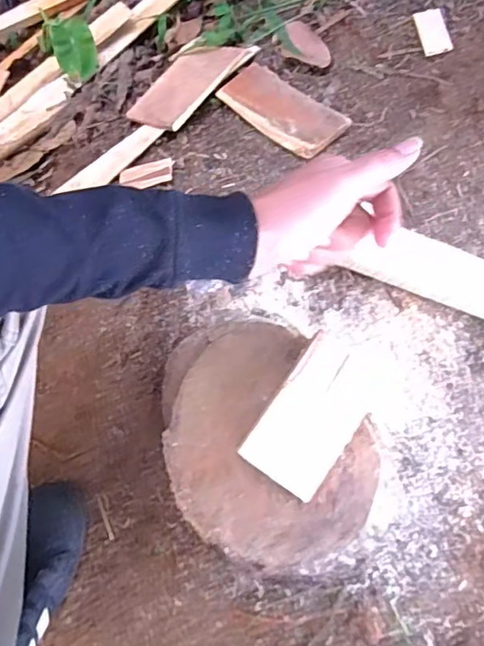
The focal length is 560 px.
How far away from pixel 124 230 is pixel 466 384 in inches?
20.04

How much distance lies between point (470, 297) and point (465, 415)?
0.446 ft

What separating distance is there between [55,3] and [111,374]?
0.806 m

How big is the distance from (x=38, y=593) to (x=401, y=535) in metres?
0.375

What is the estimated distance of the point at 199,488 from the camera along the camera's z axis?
1.582 feet

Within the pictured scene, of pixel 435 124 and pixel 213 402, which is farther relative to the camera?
pixel 435 124

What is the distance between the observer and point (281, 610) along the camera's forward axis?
0.645 m

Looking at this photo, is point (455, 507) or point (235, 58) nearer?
point (455, 507)

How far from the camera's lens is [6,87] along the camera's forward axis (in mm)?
928

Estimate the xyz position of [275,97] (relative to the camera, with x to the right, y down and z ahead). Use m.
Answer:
(0.045, -0.322, 0.743)

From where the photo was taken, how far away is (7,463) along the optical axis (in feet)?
1.414

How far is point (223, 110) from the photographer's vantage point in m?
0.778

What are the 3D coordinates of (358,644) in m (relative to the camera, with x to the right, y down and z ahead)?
(0.119, 0.326, 0.667)

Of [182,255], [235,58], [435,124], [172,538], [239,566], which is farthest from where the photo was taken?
[235,58]

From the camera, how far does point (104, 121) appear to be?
0.815 meters

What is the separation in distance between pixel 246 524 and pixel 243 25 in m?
0.723

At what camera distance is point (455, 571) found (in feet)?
2.248

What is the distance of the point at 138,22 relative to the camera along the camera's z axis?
2.978ft

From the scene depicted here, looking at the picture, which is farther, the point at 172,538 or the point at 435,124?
the point at 435,124

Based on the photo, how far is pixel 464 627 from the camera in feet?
2.331

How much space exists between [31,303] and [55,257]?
0.032 m

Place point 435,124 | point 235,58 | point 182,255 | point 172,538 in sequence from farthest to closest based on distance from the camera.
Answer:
point 235,58 > point 435,124 > point 172,538 > point 182,255

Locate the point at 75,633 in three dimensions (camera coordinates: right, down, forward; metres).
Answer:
(-0.176, 0.309, 0.636)
